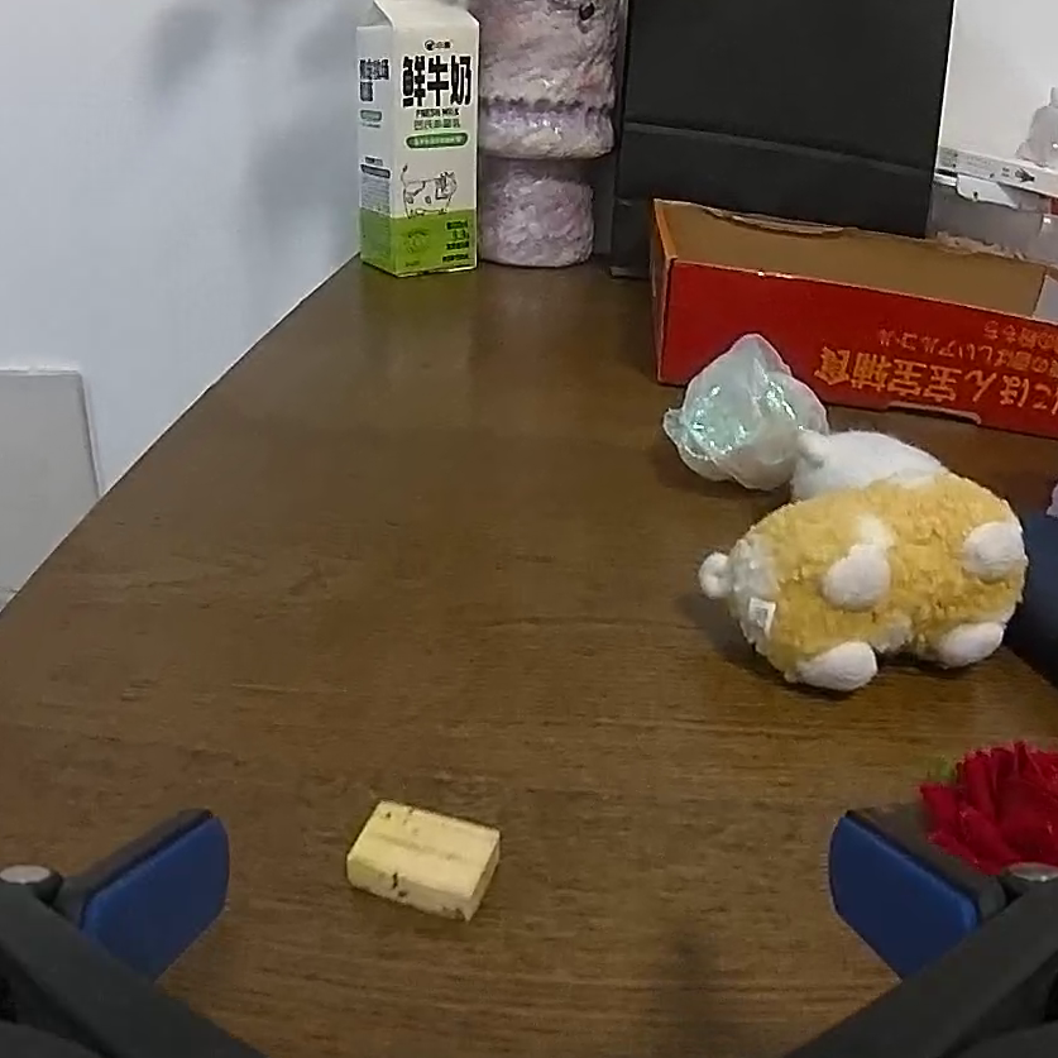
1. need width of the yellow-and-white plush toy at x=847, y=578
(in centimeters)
5.8cm.
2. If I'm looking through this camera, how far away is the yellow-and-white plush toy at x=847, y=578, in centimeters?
26.5cm.
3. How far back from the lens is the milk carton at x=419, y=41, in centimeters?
60.7cm.
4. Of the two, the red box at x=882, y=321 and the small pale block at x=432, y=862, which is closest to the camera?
The small pale block.
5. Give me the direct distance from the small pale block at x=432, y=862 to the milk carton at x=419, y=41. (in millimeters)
612mm.
